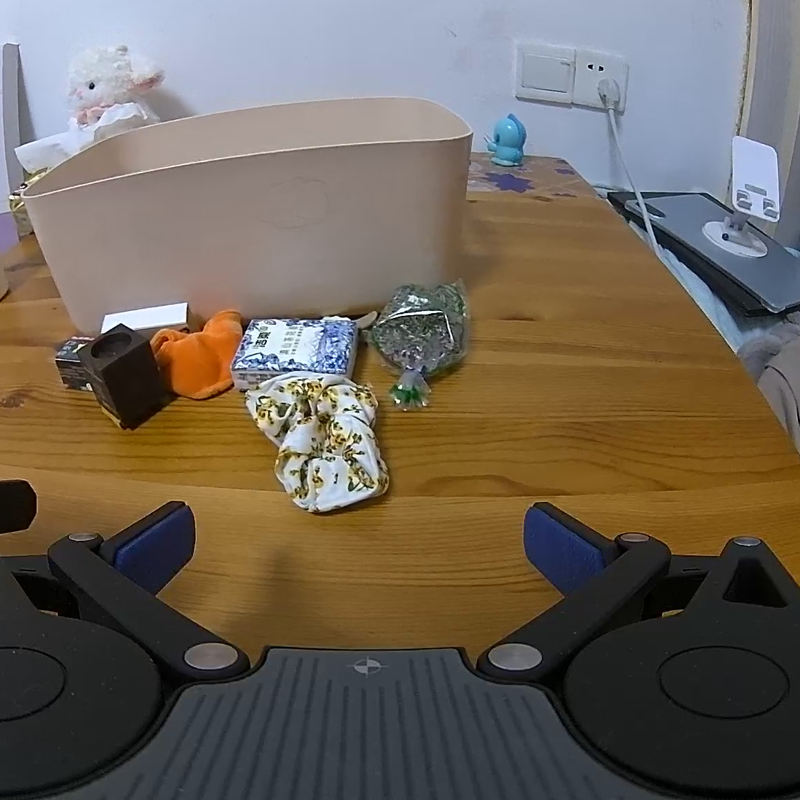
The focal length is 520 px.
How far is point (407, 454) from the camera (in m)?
0.248
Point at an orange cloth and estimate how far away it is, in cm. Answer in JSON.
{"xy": [201, 355], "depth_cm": 28.3}
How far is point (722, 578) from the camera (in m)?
0.067
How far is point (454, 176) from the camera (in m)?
0.282
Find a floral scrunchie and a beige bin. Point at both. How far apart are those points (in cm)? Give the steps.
Floral scrunchie: pixel (325, 442), depth ~ 23.5 cm
Beige bin: pixel (260, 214), depth ~ 27.7 cm
Offset across the image ~ 13.0 cm
Depth offset = 27.7 - 23.5 = 4.2 cm
Distance = sqrt(offset across the image**2 + depth offset**2) = sqrt(13.0**2 + 4.2**2) = 13.7 cm
